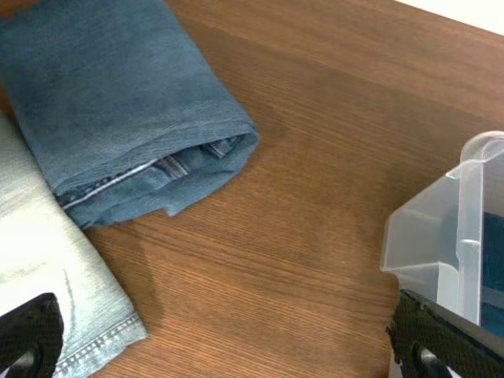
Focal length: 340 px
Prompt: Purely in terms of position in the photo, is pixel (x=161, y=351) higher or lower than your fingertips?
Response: lower

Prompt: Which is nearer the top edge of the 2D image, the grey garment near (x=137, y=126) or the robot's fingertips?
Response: the grey garment near (x=137, y=126)

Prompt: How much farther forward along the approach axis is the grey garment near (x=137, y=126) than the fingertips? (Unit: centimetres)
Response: approximately 21.7 cm

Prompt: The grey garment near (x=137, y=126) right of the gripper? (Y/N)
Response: N

